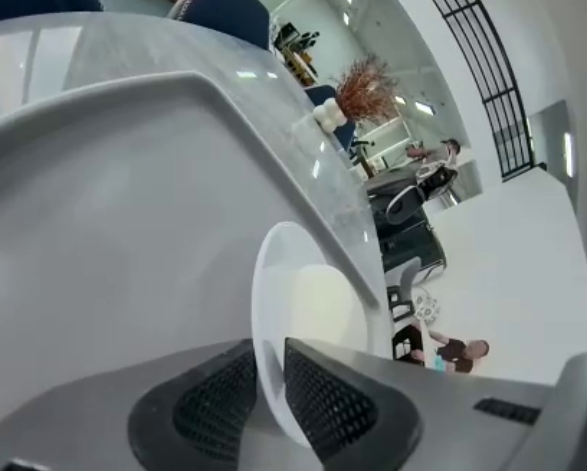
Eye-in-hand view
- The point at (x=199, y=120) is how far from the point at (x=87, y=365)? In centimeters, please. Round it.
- 17 cm.
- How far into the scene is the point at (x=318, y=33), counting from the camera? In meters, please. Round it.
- 4.37 m.
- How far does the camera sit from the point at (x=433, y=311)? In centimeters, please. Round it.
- 241 cm.
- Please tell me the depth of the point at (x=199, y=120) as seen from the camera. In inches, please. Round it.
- 6 in.
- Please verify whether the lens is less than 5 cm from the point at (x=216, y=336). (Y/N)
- N.
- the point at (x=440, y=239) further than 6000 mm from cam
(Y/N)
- N.
